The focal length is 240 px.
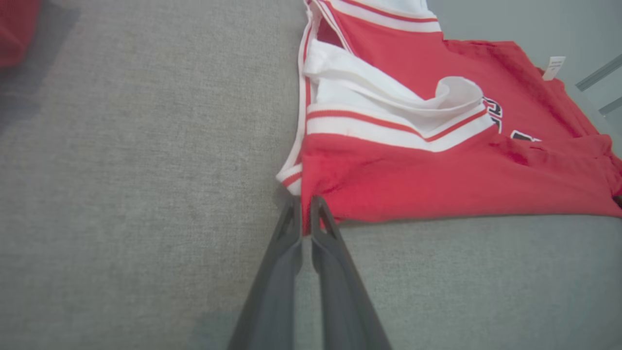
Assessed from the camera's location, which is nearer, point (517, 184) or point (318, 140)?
point (318, 140)

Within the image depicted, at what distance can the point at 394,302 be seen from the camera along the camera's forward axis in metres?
0.136

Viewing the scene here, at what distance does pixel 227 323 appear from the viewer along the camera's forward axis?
4.17 inches

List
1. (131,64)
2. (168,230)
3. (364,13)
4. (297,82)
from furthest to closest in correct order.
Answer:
(364,13) → (297,82) → (131,64) → (168,230)

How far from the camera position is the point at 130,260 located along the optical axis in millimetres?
100

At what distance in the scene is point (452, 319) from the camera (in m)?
0.144

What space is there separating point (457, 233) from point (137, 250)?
192mm

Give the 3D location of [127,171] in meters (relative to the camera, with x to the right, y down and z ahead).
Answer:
(-0.087, -0.007, 0.111)

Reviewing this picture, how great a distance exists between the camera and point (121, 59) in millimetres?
131

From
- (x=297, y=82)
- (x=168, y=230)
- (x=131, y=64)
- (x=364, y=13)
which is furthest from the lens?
(x=364, y=13)

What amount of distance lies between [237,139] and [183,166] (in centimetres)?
3.2

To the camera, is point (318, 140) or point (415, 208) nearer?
point (318, 140)

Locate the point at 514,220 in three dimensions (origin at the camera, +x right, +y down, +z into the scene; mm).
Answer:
(170, 28, 195)

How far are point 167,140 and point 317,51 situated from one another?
4.19 inches

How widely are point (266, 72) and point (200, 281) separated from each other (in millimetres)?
135

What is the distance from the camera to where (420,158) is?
5.91 inches

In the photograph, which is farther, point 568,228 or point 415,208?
point 568,228

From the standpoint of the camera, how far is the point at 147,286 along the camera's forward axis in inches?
3.93

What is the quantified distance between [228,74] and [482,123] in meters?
0.182

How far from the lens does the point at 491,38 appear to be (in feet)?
0.987

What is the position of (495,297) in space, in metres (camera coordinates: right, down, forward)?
(0.129, 0.077, 0.161)

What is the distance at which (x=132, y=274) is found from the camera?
0.099 meters

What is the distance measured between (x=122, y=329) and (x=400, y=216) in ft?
0.479
